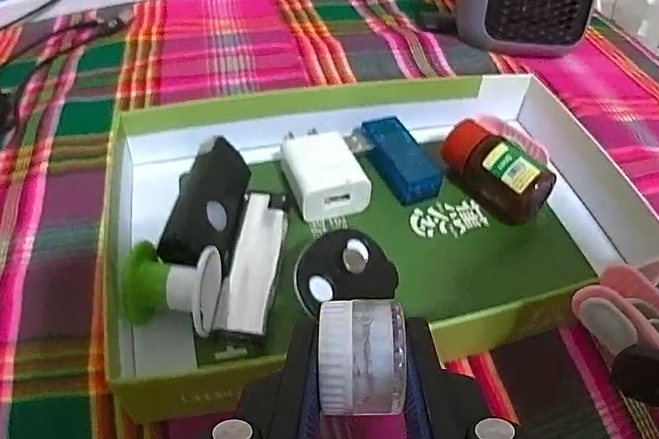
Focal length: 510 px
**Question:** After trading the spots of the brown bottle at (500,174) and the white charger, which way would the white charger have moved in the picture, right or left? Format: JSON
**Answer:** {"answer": "right"}

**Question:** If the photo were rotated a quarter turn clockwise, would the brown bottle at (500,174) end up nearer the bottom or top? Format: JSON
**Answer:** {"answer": "bottom"}

